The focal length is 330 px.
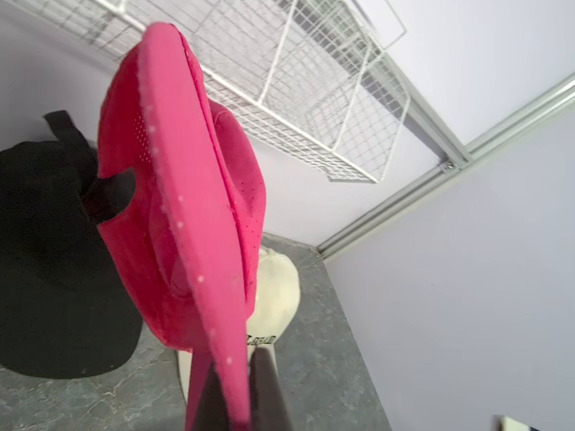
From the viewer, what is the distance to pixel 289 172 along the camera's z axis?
0.638m

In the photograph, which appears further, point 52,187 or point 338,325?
point 338,325

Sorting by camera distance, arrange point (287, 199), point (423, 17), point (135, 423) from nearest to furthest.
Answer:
point (135, 423)
point (423, 17)
point (287, 199)

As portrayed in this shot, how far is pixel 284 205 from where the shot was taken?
28.27 inches

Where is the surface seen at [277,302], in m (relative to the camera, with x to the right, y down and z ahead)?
(-0.018, 0.109, 0.467)

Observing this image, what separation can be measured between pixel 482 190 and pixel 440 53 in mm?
357

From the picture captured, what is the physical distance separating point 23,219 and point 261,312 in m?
0.296

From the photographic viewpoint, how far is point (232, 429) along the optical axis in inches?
2.69

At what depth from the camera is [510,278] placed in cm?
72.2

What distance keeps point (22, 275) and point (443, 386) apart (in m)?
0.756

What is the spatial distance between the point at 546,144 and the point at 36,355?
887 mm

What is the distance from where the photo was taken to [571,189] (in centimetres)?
69.5

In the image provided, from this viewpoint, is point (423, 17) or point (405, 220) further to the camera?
point (405, 220)

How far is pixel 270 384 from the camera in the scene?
0.083 meters

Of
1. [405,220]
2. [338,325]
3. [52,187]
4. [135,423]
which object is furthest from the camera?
[405,220]

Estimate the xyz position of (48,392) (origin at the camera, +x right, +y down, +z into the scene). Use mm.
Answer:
(-232, 161, 301)

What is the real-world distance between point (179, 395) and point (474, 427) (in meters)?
0.570

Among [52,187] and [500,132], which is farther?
[500,132]

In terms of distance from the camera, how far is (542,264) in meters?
0.701

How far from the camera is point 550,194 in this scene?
2.331ft

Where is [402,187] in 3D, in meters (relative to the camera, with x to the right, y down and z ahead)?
(0.263, -0.068, 0.838)

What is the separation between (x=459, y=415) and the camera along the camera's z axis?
2.357 feet

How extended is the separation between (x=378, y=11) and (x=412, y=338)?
2.049ft
